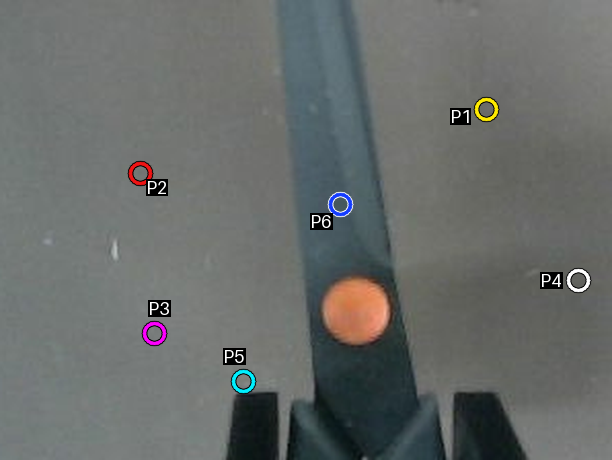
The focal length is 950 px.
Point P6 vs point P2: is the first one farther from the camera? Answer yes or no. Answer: no
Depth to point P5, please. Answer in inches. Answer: 7.6 in
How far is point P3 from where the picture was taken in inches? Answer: 7.6 in
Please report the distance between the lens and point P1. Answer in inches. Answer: 7.1 in
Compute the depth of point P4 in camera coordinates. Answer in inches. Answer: 7.4 in
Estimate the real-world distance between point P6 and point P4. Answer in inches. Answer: 2.6 in
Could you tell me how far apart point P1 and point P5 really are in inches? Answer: 2.9 in
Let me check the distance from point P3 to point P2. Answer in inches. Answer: 1.3 in
